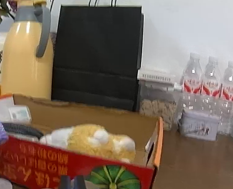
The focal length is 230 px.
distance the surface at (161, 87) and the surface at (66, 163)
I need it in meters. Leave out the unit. 0.41
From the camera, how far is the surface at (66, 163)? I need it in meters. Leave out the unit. 0.22
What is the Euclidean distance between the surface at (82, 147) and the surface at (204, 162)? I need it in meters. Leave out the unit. 0.28
